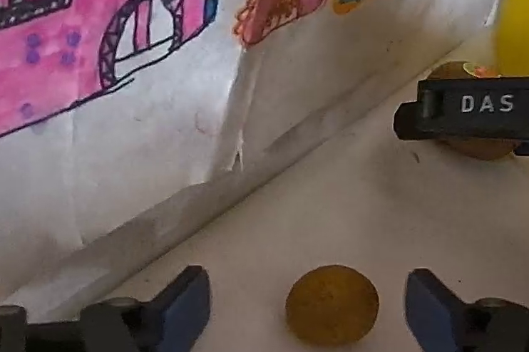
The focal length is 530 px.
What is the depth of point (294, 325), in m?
0.16
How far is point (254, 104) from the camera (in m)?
0.16
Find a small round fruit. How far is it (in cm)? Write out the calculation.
Position in the image: (334, 303)
Edges: (284, 306), (379, 306)
Apparent size = 379 - 284 = 95 px
Physical size: about 3.1 cm
Distance from the camera = focal length * physical size / apparent size = 530 * 3.1 / 95 = 17.3 cm
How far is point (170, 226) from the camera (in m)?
0.17
